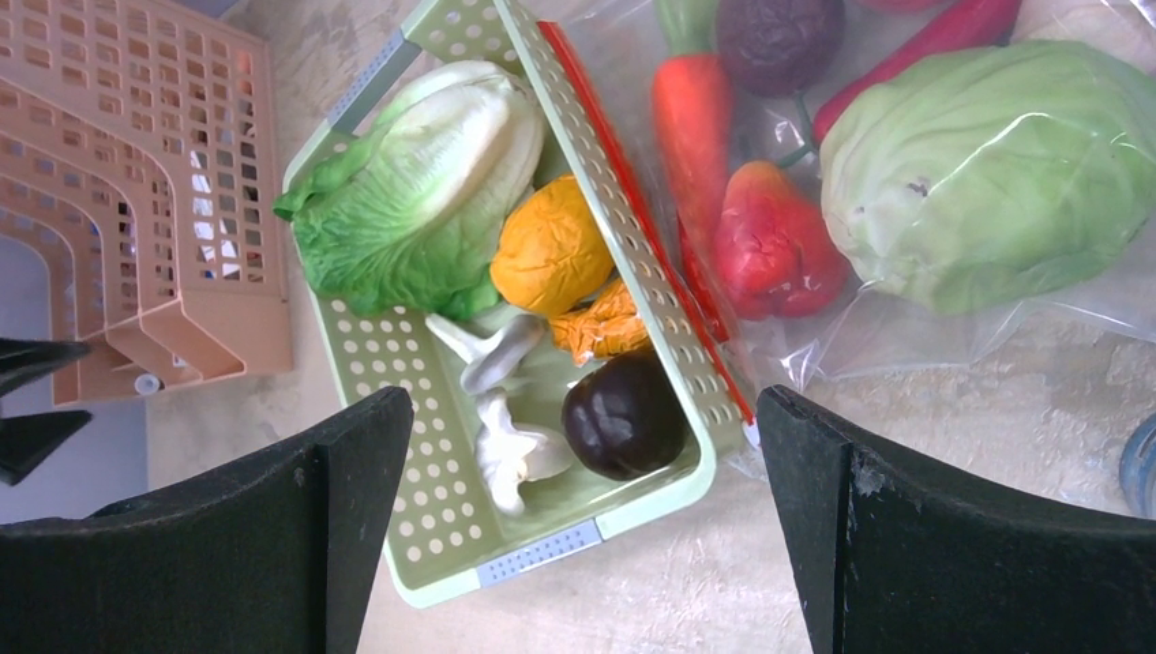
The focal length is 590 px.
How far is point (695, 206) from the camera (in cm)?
28.3
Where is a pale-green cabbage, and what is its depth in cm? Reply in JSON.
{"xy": [989, 153], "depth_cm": 16.7}
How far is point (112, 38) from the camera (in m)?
0.482
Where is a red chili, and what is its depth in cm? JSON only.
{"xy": [965, 30], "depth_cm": 22.6}
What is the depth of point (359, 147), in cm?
32.9
